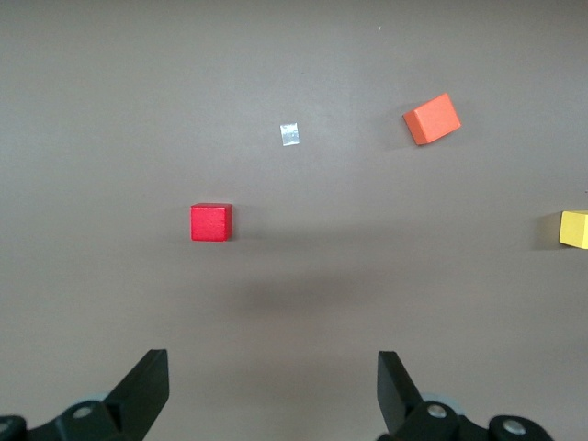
Please work out how wide the red block at (211, 220) is. No need to be exact.
Around 5 centimetres.
